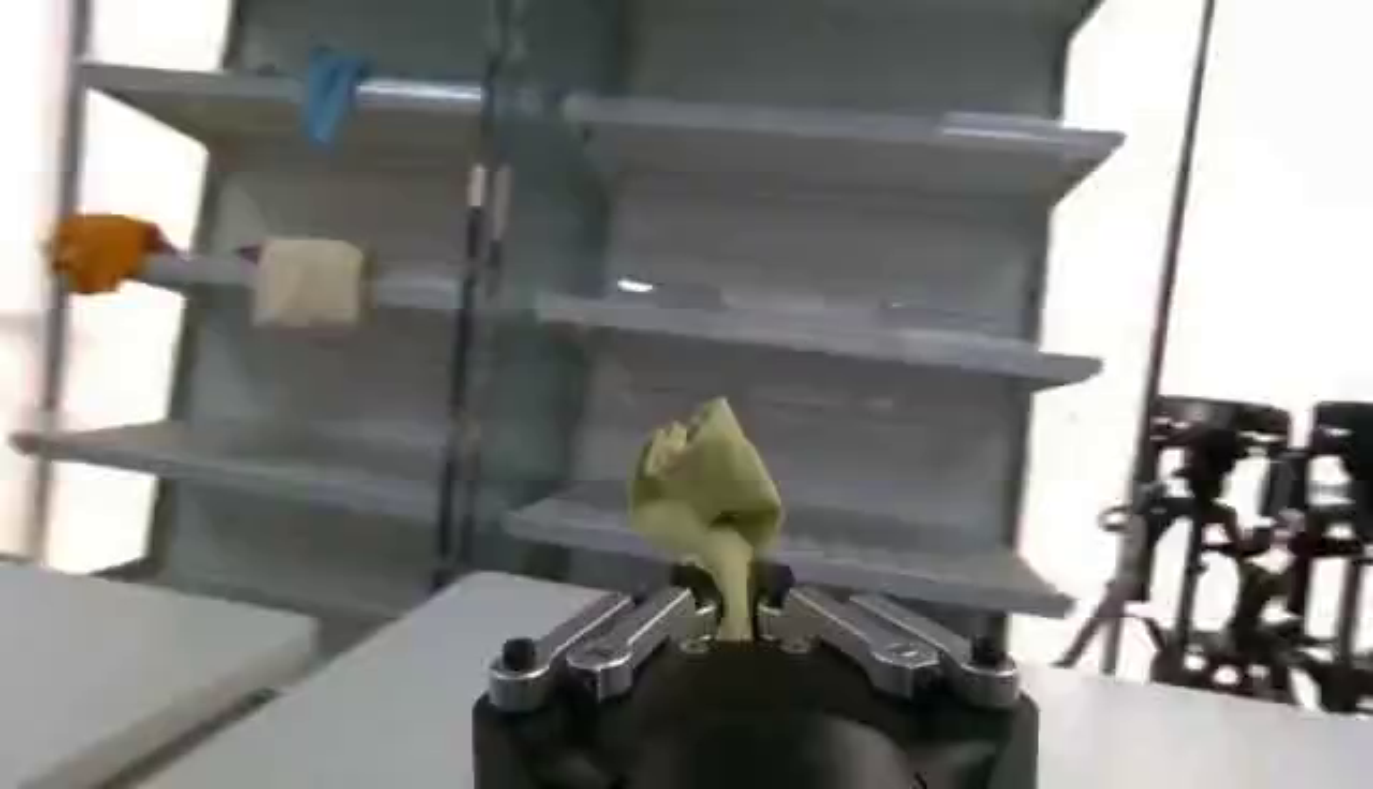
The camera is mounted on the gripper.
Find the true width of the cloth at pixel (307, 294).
Approx. 0.6 ft
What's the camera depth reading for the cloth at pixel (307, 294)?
Approx. 4.0 ft
